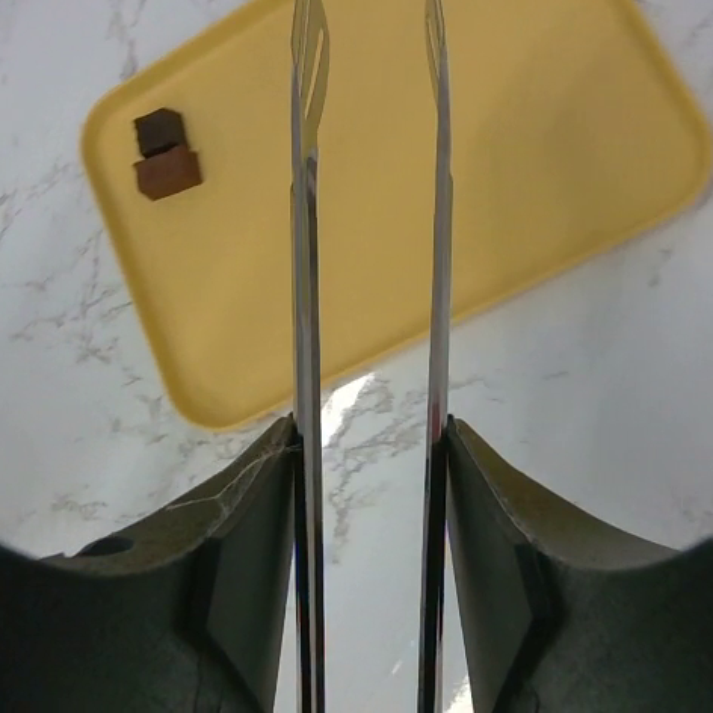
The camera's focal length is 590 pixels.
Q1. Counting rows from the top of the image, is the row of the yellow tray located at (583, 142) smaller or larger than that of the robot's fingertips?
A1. Smaller.

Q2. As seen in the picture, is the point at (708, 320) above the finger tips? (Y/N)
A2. Y.

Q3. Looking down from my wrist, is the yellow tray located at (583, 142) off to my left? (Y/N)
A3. N.

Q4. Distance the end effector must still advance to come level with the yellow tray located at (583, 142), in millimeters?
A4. Roughly 189 millimeters.

